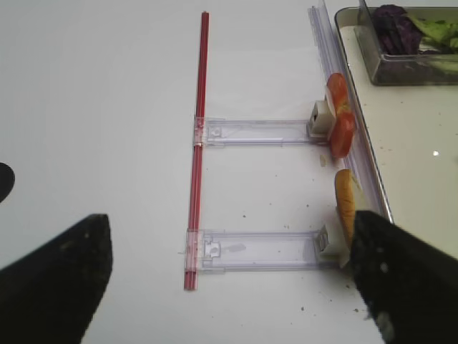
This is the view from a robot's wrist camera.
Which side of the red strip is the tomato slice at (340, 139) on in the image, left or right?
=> Right.
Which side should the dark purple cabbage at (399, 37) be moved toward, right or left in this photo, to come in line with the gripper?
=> Left.
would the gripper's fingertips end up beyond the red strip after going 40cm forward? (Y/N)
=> Y.
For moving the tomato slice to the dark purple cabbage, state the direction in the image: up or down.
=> Up.
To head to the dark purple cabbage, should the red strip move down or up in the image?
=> Up.
